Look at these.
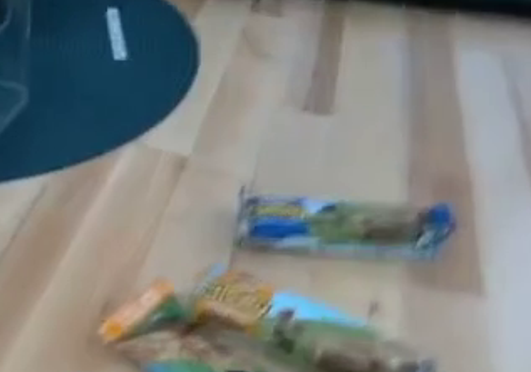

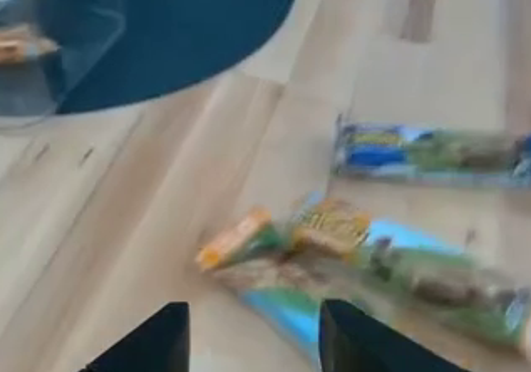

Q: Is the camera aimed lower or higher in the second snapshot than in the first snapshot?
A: Lower
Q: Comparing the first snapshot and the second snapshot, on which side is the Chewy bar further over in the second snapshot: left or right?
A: Right
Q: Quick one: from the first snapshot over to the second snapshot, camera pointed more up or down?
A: Down
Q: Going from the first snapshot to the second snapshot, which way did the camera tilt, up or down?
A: Down
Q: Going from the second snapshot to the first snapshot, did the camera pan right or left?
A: Right
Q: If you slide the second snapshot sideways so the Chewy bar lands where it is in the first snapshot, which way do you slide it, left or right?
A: Left
